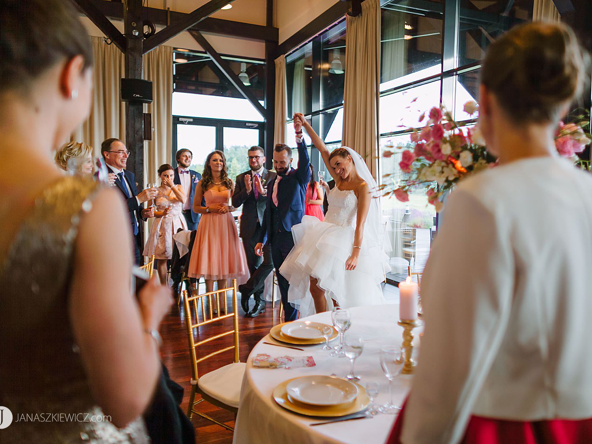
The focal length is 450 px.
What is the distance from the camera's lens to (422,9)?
5.09 m

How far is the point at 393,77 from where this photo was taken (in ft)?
18.3

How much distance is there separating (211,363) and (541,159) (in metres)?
3.13

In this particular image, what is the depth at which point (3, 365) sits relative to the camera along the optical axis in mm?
652

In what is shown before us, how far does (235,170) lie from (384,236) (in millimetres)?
5612

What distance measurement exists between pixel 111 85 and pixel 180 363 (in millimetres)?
5865

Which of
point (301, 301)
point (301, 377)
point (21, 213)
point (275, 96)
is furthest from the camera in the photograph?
point (275, 96)

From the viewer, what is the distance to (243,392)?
57.6 inches

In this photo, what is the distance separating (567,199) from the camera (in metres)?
0.68

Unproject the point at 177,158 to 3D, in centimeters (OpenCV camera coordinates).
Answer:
(-164, -87, 630)

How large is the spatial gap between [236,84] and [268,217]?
4950 millimetres

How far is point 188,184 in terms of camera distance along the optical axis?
6431 mm

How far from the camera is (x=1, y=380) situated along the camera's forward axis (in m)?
0.67

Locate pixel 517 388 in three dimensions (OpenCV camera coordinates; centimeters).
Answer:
(35, 26, 70)

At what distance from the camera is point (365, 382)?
142cm

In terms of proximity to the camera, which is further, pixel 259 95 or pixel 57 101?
pixel 259 95

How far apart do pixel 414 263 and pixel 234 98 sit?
5.03 meters

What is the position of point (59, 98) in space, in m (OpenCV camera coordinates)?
(-0.34, -0.18, 0.67)

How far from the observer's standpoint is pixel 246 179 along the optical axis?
4.70 metres

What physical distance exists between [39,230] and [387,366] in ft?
2.99

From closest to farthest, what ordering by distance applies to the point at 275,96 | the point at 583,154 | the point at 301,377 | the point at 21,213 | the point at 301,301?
the point at 21,213 → the point at 301,377 → the point at 583,154 → the point at 301,301 → the point at 275,96

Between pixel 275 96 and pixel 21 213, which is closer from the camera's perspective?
pixel 21 213

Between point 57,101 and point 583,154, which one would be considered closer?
point 57,101
